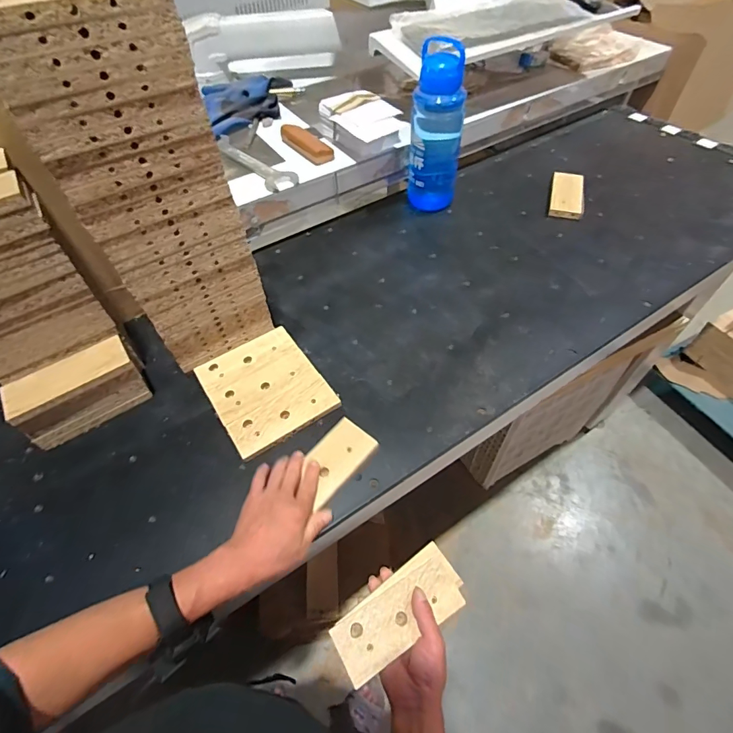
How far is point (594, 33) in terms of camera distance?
113.1cm

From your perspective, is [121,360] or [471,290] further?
[471,290]

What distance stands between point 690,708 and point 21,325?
5.619ft

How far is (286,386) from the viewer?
650 mm

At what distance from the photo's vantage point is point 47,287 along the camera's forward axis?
52.3 centimetres

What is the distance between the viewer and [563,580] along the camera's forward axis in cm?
126.6

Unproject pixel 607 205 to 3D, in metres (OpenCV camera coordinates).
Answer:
(0.534, -0.357, 0.911)

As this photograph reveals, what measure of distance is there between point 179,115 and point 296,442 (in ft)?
1.402

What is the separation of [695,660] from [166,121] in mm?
1679

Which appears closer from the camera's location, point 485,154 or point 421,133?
point 421,133

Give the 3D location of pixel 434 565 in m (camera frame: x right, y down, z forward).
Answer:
(0.089, 0.261, 0.539)

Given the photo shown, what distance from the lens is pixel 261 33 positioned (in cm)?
106.0

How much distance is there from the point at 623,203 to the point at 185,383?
3.219ft

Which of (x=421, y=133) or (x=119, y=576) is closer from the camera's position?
(x=119, y=576)

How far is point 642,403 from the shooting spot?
1624 mm

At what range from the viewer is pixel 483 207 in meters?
0.932

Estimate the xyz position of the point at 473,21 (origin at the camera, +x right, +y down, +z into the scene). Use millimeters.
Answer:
(227, -735, 874)

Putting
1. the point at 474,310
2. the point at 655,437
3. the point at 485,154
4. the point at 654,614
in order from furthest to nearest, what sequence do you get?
the point at 655,437
the point at 654,614
the point at 485,154
the point at 474,310

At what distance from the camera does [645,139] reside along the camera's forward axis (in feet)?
3.480

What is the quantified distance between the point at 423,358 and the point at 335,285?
24.4 centimetres

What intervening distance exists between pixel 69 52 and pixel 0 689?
0.519 m

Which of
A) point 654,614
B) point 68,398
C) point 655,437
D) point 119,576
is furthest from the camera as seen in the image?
point 655,437

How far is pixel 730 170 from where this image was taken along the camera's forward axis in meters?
0.958
